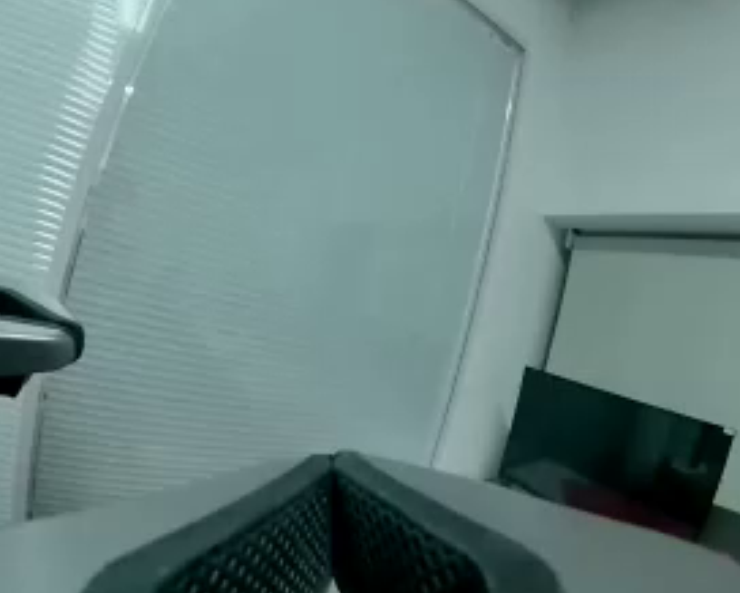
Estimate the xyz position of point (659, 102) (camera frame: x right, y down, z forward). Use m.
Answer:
(1.009, -0.648, 1.177)

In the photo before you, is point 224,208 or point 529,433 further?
point 529,433

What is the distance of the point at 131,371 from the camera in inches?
31.87

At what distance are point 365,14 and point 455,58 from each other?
0.354 metres

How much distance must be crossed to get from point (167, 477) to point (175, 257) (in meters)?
0.526

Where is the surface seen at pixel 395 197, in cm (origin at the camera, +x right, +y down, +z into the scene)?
(7.5, -28.0, 114.1)

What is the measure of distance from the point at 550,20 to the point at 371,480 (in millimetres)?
1974

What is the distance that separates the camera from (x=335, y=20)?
961 mm

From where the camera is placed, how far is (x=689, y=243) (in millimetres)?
1171

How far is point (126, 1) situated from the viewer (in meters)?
0.678

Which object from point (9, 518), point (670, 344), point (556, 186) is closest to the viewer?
point (9, 518)

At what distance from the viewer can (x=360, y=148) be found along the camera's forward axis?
3.459 feet

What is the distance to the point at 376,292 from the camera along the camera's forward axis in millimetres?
1146

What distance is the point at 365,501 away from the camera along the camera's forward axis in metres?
0.095

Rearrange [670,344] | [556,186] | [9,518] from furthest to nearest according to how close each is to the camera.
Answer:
[556,186] > [670,344] > [9,518]

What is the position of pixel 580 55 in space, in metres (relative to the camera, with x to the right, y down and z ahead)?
(0.904, -0.994, 1.476)

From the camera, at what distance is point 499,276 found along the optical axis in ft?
4.620

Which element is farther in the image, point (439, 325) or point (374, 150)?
point (439, 325)

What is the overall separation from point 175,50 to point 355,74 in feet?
1.543

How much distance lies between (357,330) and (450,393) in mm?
448

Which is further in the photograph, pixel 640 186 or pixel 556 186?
pixel 556 186

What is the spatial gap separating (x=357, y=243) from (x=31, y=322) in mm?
916

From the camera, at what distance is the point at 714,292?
3.542ft
